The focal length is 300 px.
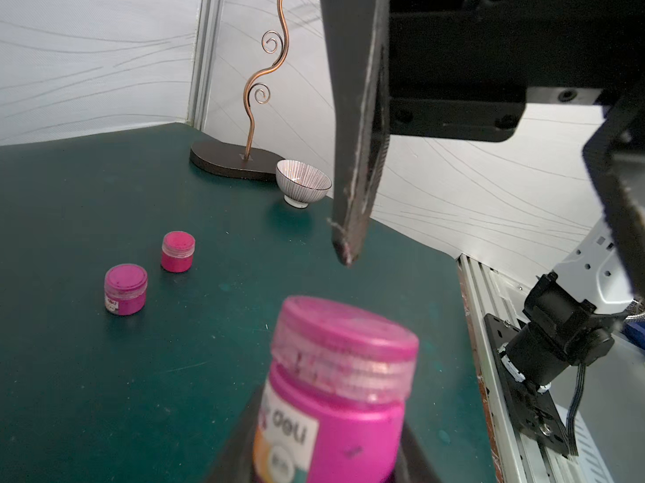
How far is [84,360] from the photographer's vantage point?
0.794 feet

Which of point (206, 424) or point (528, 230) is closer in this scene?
point (206, 424)

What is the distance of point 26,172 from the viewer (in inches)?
15.15

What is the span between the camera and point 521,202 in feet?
2.038

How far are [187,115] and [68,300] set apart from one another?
0.585 m

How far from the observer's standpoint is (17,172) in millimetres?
379

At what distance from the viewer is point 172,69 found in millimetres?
635

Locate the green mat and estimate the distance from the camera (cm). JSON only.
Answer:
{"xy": [19, 369], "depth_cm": 22.2}

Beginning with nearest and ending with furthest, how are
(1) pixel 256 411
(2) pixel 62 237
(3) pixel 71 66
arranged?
(1) pixel 256 411, (2) pixel 62 237, (3) pixel 71 66

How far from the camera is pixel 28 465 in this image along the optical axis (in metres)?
0.186

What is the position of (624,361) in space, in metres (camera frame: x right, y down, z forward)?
(0.577, 0.215, 0.566)

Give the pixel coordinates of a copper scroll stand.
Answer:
[253, 117]

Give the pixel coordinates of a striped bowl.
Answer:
[303, 181]

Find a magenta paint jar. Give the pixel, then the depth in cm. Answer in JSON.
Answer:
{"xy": [341, 439], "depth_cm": 6.0}

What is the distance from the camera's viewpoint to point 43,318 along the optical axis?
0.256 meters

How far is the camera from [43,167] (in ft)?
1.327

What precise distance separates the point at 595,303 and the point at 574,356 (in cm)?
6.8

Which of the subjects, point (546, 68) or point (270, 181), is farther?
point (270, 181)

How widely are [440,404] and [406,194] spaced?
441 millimetres

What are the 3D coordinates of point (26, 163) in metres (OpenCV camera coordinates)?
(-0.396, -0.098, 0.399)

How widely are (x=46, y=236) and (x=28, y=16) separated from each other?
0.290 meters
